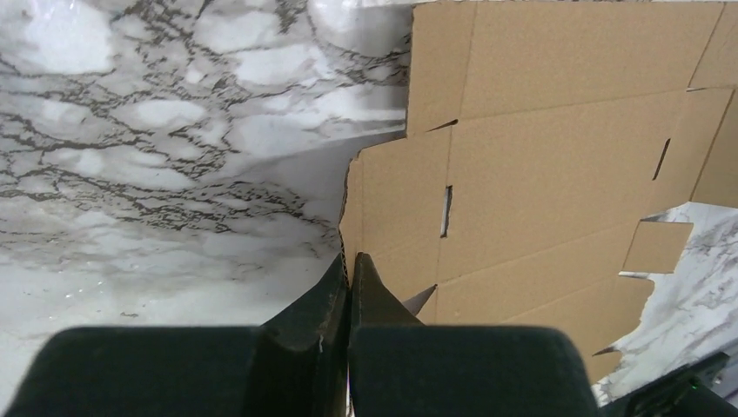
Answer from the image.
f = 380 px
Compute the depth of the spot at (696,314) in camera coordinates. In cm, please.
41.3 cm or so.
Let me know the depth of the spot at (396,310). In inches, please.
Close to 3.5 in.
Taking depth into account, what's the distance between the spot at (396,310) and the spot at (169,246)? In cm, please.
10.0 cm or so.
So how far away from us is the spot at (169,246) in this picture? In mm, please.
Estimated at 143 mm.
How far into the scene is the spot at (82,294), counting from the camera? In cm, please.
Approximately 13.8 cm.
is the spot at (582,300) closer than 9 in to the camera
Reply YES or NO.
NO
